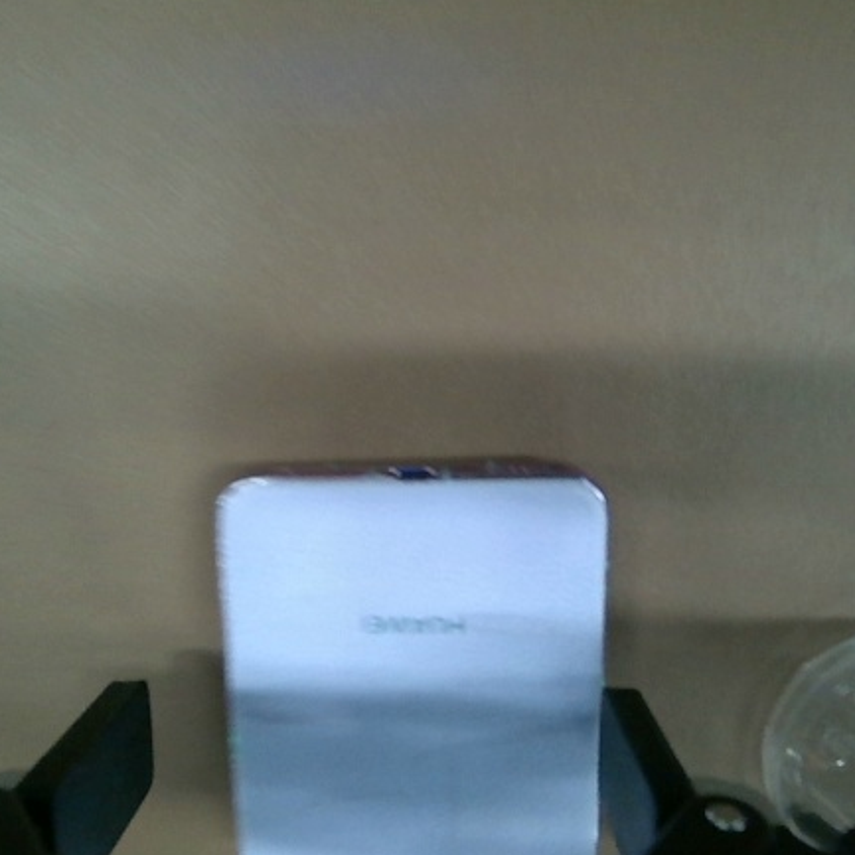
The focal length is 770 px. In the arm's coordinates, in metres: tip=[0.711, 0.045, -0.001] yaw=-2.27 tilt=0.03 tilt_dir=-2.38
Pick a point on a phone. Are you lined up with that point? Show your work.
Phone: pixel (413, 674)
Going straight down, the gripper lands at: (383, 705)
Error right in the picture ≈ 0.006 m
Error up in the picture ≈ 0.012 m
Picture right, in the arm's axes = (cos(yaw), sin(yaw)) = (cos(-2.27), sin(-2.27)) = (-0.644, -0.765)
Picture up, in the arm's axes = (-sin(yaw), cos(yaw)) = (0.765, -0.644)
Move = error right · picture right + error up · picture up = 0.006 · (-0.644, -0.765) + 0.012 · (0.765, -0.644) = (0.005, -0.012) m
Goal = tip + move = (0.711, 0.045) + (0.005, -0.012) = (0.716, 0.033) m
Length of the move = √(0.005² + (-0.012)²) = 0.013 m
Lined up (within 0.02 m)? 0.013 < 0.02, so yes
